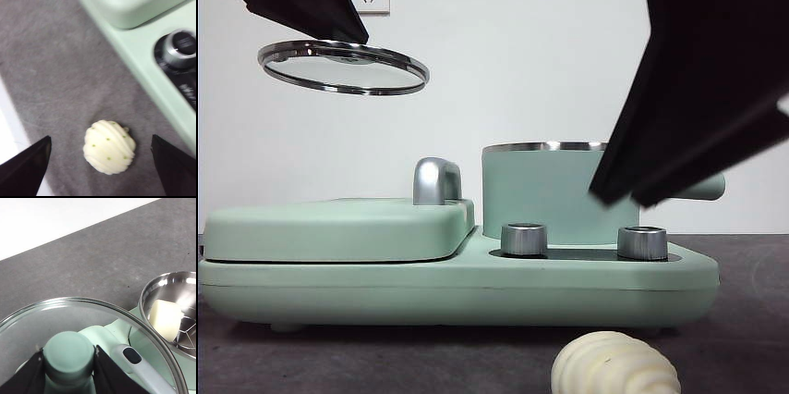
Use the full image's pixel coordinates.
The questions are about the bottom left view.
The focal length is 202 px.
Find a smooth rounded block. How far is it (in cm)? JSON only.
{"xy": [165, 319], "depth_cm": 29.5}
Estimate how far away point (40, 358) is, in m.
0.10
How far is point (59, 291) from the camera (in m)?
0.50
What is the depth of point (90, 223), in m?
0.69
